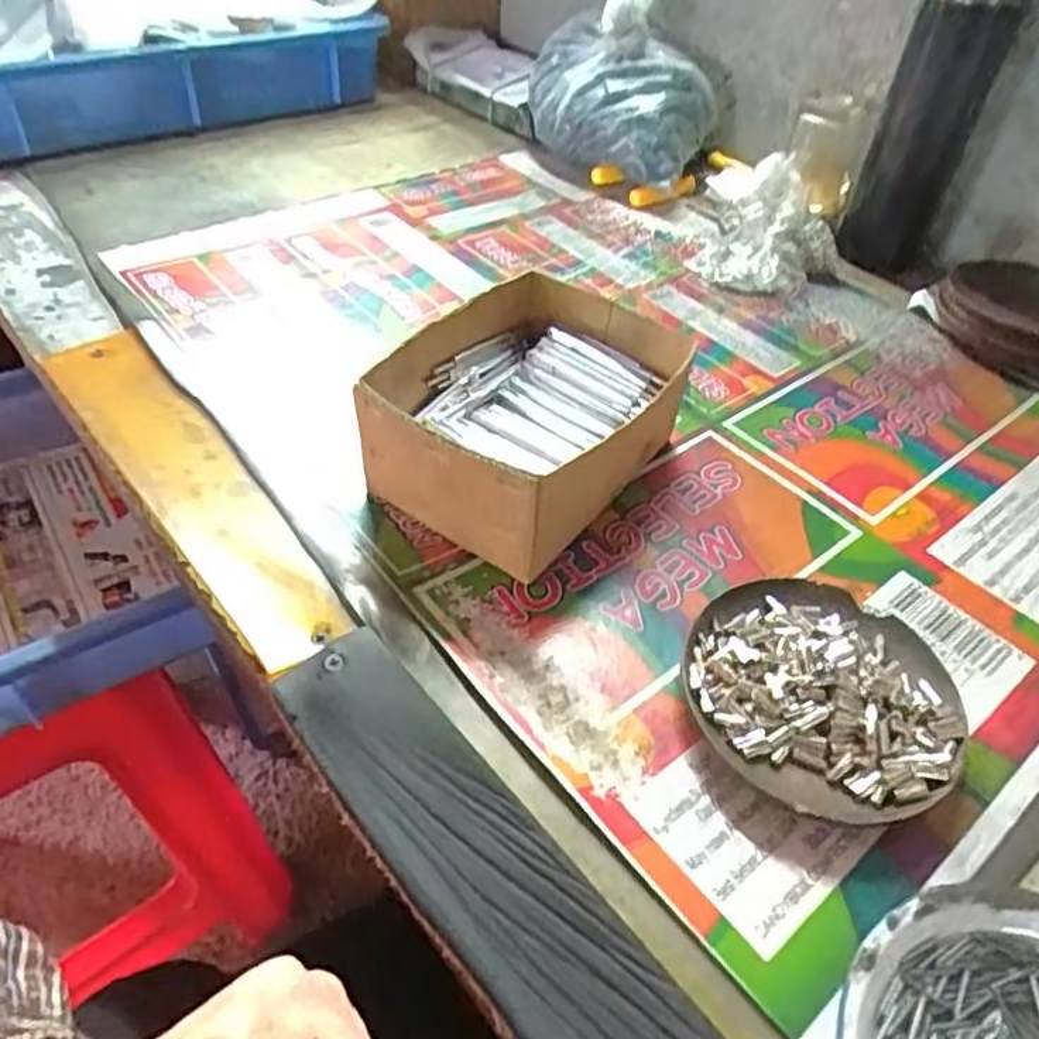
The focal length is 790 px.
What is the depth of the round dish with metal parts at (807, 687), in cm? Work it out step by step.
Endpoints: (687, 704), (964, 706)
Physical size ≈ 11.9 cm
Apparent size = sqrt((964 - 687)^2 + (706 - 704)^2) = 277 px
Depth = focal length * physical size / apparent size = 790 * 11.9 / 277 = 33.9 cm
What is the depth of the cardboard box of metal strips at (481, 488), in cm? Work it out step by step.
Endpoints: (404, 344), (635, 477)
Physical size ≈ 14.4 cm
Apparent size = sqrt((635 - 404)^2 + (477 - 344)^2) = 267 px
Depth = focal length * physical size / apparent size = 790 * 14.4 / 267 = 42.6 cm
